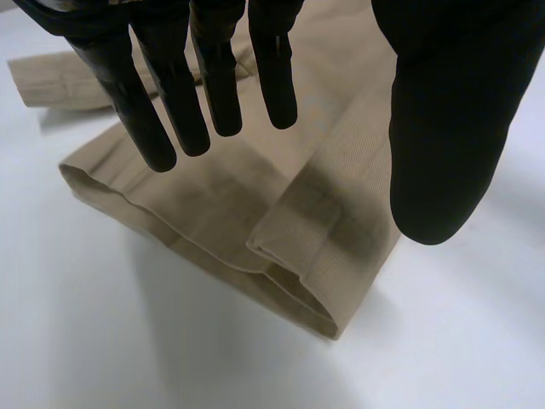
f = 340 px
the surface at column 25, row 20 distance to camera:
578 mm.
